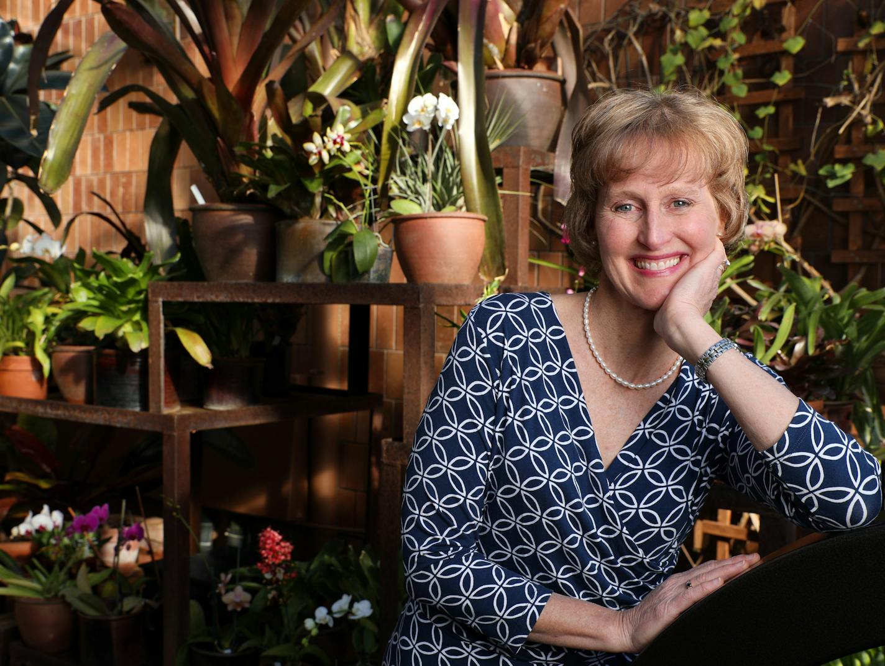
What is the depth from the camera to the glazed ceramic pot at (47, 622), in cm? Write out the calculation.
Edge pixels: (14, 618), (73, 618)
Actual span across the view ≈ 16.0 cm
Span in pixels = 73 − 14 = 59 px
Focal length ≈ 920 px
Depth = focal length × actual span ÷ span in pixels = 920 × 16.0 ÷ 59 = 249.5 cm
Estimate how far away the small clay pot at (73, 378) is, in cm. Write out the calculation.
Edge pixels: (72, 345), (72, 403)
Actual span across the view ≈ 15.6 cm
Span in pixels = 403 − 345 = 58 px
Depth = focal length × actual span ÷ span in pixels = 920 × 15.6 ÷ 58 = 247.4 cm
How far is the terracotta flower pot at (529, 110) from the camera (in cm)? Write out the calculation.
Edge pixels: (532, 70), (532, 149)
Actual span across the view ≈ 20.4 cm
Span in pixels = 149 − 70 = 79 px
Depth = focal length × actual span ÷ span in pixels = 920 × 20.4 ÷ 79 = 237.6 cm
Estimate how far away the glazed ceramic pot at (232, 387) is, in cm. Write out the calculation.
Edge pixels: (204, 383), (261, 383)
Actual span across the view ≈ 14.6 cm
Span in pixels = 261 − 204 = 57 px
Depth = focal length × actual span ÷ span in pixels = 920 × 14.6 ÷ 57 = 235.6 cm
